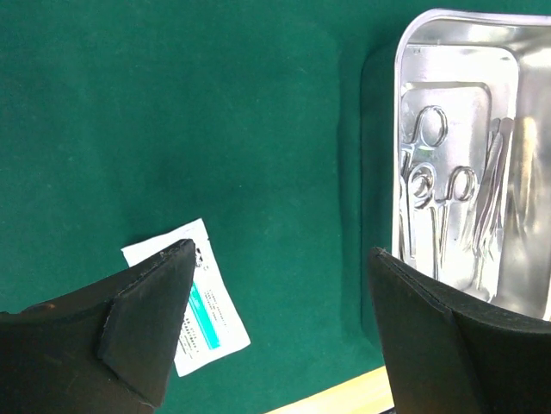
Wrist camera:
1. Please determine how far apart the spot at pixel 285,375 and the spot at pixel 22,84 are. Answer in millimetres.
About 233 mm apart.
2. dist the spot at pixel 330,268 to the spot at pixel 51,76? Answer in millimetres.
I get 194 mm.
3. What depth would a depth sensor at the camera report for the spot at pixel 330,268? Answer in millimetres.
Somewhere near 236 mm.
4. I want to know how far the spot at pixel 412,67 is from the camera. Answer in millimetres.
Somewhere near 227 mm.
